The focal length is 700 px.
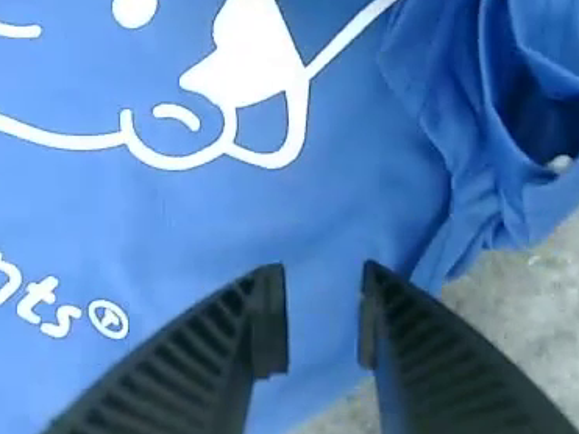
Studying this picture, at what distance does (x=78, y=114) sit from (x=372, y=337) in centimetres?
10.0

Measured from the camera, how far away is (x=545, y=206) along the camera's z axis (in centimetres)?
16.9

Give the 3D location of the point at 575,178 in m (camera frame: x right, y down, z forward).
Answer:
(0.068, -0.009, 0.164)

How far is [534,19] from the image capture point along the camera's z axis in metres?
0.16

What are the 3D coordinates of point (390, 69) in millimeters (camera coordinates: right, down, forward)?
(25, -37, 172)

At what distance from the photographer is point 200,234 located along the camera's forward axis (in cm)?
19.6

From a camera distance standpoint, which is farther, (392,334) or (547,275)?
(547,275)

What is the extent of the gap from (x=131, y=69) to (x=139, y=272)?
0.06 m

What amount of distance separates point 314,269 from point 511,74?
76mm

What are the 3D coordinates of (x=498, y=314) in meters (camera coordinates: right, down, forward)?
(0.060, 0.028, 0.203)

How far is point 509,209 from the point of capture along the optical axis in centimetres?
17.4

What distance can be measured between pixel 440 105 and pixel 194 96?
0.06 metres

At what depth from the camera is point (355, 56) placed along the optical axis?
0.572 feet

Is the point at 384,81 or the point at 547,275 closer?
the point at 384,81

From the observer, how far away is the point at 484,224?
7.22 inches

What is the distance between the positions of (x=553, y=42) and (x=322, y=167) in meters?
0.07

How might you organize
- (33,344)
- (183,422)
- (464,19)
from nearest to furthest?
(183,422) < (464,19) < (33,344)

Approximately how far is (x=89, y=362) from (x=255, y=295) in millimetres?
109

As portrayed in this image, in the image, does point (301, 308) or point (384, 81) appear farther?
point (301, 308)

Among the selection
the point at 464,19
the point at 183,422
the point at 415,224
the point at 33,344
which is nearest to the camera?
the point at 183,422

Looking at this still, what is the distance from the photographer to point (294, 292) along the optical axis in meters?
0.20

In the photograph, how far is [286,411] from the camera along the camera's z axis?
0.22 m

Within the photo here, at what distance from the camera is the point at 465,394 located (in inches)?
3.78
